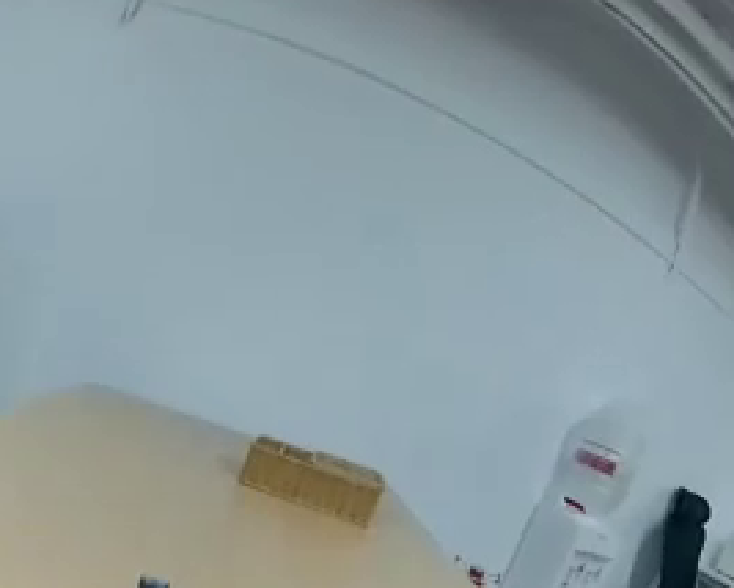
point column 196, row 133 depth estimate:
149 cm
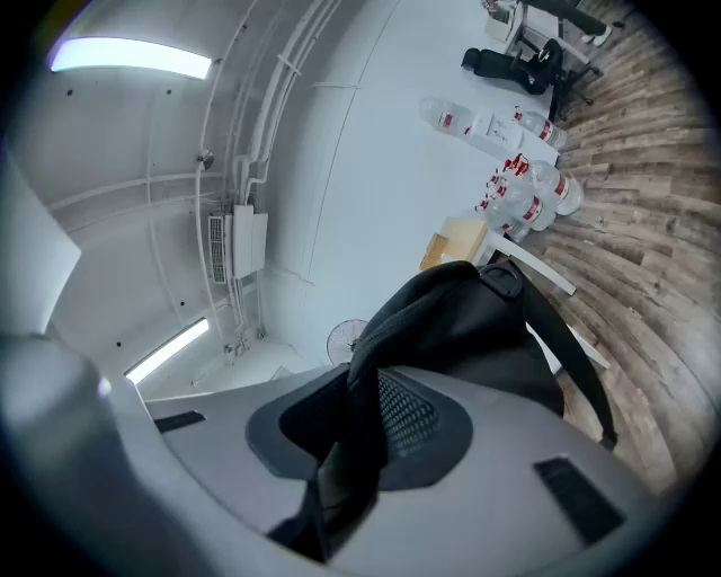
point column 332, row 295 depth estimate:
254 cm
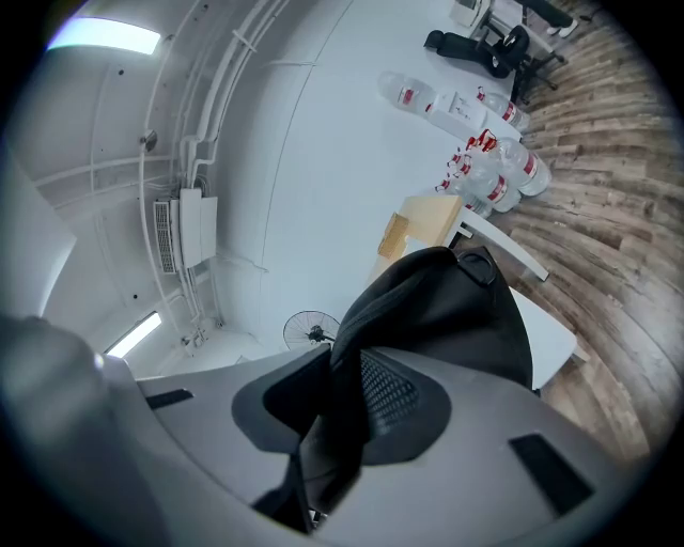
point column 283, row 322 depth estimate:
263 cm
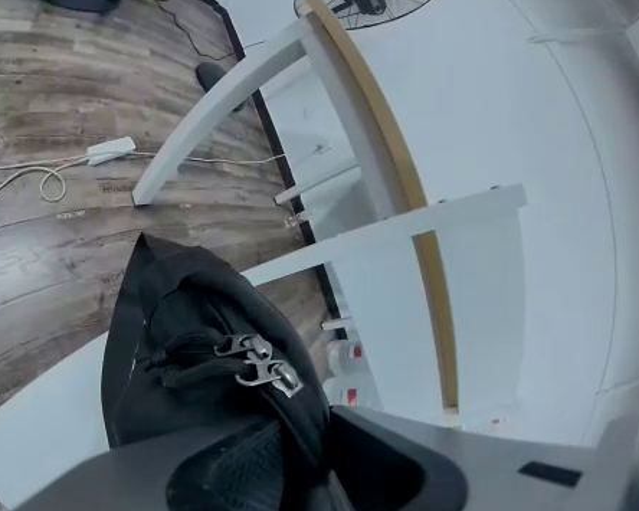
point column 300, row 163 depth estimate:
157 cm
